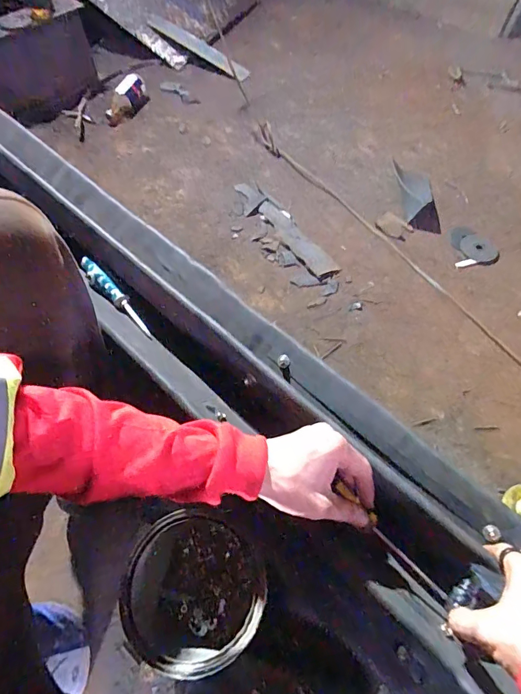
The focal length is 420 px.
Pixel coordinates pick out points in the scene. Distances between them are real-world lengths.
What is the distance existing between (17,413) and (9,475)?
0.162ft

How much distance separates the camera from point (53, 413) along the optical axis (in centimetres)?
30.7

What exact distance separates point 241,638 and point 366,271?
0.78 meters

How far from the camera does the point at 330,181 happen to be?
1176 millimetres

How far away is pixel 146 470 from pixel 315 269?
0.72 meters

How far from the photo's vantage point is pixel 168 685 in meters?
0.59

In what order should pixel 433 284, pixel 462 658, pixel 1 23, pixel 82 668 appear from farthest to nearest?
pixel 1 23
pixel 433 284
pixel 82 668
pixel 462 658

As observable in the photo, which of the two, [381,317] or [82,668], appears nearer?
[82,668]

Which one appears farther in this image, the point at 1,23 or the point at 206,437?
the point at 1,23

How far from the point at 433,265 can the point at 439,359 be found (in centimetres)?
24.1

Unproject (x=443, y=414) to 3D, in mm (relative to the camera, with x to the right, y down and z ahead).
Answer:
(350, 129, 796)

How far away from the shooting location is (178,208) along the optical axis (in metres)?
1.12

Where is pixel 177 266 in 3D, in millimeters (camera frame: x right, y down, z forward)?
(-120, -117, 606)

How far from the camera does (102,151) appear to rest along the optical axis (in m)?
1.20

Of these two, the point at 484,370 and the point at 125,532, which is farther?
the point at 484,370

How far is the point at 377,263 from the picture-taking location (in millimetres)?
997

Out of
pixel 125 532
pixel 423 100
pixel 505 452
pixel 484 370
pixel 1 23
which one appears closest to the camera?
pixel 125 532

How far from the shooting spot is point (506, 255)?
980 mm

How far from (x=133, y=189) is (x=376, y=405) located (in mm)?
907

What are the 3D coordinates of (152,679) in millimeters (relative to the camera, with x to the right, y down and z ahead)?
(-154, 475, 595)

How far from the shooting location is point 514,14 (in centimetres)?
146.2

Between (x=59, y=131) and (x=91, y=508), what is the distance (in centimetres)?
112.7

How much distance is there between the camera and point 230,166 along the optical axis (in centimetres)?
121.1
